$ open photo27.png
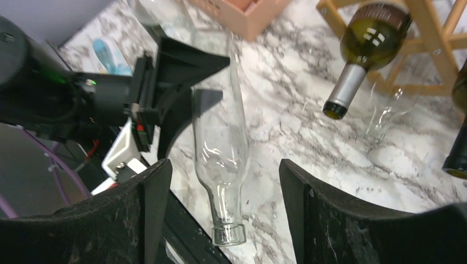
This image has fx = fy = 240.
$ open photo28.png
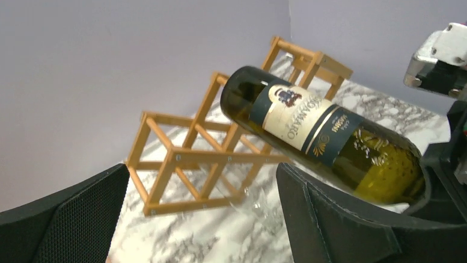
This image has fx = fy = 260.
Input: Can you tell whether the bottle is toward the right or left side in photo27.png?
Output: Right.
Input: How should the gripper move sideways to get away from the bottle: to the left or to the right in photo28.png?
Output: Left.
